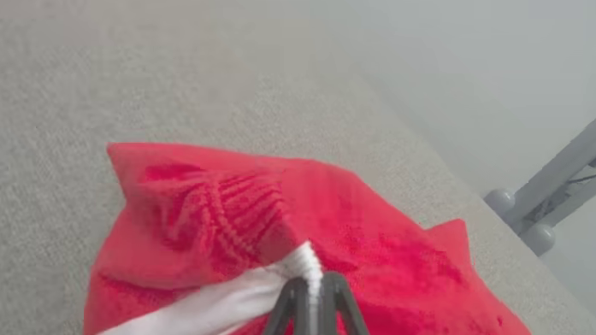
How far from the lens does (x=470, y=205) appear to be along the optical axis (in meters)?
0.333

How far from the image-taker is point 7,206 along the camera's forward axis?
19.8cm

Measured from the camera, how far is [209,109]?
0.287 m

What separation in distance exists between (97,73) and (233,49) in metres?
0.109

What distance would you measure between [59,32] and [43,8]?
1.13 inches

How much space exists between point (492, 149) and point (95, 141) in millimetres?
515

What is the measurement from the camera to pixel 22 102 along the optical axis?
241mm

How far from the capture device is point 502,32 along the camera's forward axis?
0.547 meters

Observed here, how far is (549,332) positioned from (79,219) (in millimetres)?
292

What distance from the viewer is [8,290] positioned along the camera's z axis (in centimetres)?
17.3

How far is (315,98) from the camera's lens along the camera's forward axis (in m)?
0.347

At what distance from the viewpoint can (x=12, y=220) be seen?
0.635ft

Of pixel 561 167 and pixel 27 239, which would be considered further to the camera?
pixel 561 167

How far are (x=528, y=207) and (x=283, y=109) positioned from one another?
42.8 cm

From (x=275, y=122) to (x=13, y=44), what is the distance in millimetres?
164

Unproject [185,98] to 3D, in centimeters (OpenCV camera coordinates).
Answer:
(-7.2, -4.3, 28.7)

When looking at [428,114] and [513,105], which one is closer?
[513,105]

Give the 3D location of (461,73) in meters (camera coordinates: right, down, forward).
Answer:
(0.222, -0.125, 0.598)

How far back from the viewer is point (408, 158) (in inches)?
13.54

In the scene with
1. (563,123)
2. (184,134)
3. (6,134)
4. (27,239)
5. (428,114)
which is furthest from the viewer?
(428,114)

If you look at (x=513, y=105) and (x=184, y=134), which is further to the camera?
(x=513, y=105)

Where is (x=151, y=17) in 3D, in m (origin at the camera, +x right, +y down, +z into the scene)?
(-0.108, -0.109, 0.340)

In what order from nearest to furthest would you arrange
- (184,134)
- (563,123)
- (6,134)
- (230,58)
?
(6,134) → (184,134) → (230,58) → (563,123)
